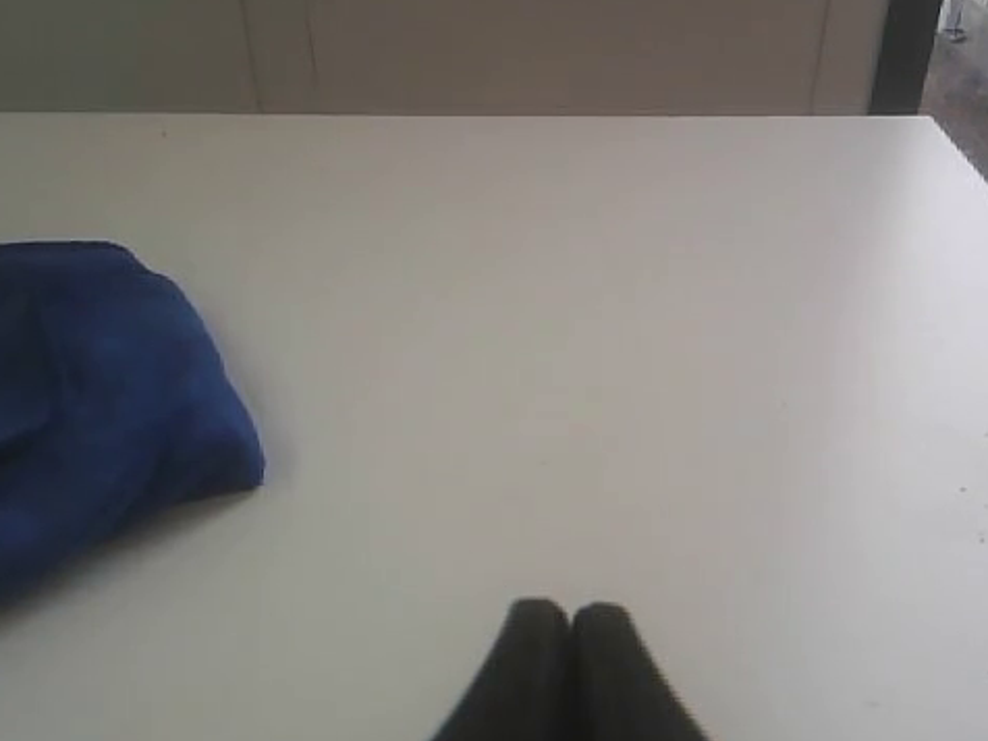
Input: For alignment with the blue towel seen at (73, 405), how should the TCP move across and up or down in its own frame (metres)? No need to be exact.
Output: Left by 0.18 metres / down by 0.06 metres.
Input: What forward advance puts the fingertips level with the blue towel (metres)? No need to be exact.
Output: 0.26 metres.
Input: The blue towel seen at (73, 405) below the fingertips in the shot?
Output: No.
